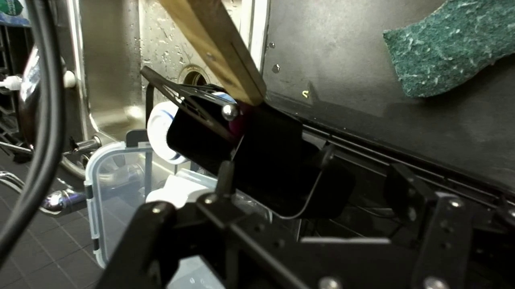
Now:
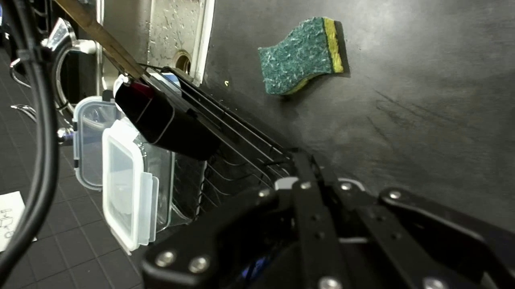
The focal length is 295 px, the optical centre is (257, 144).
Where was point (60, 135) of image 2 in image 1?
[54, 201]
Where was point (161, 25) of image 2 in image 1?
[156, 39]
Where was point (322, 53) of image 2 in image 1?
out of view
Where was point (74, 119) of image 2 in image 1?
[88, 180]
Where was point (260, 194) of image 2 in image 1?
on the gripper
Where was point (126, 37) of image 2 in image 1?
[113, 61]
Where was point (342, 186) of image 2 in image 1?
on the gripper
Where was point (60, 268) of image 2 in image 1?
out of view
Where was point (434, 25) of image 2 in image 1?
out of view
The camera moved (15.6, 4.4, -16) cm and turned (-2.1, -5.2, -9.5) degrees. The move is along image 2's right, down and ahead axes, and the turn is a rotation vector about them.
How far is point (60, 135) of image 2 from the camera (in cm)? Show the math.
In image 1: (54, 201)
Lens distortion: small
Without the rotation = (54, 201) rotated by (2.1, 5.2, 9.5) degrees = (87, 157)
Parallax in x = 87 - 60 = 27 px
Pixels from centre = 87 - 257 = -170 px
Depth = (focal length * move right - pixels from centre * move ahead) / parallax = (295 * 15.6 - (-170) * (-16)) / 27 = (4602 - 2720) / 27 = 1882 / 27 = 69.7 cm
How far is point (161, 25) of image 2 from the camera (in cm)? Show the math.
In image 1: (156, 39)
Lens distortion: small
Without the rotation = (156, 39) rotated by (2.1, 5.2, 9.5) degrees = (203, 16)
Parallax in x = 203 - 161 = 42 px
Pixels from centre = 203 - 257 = -54 px
Depth = (focal length * move right - pixels from centre * move ahead) / parallax = (295 * 15.6 - (-54) * (-16)) / 42 = (4602 - 864) / 42 = 3738 / 42 = 89.0 cm
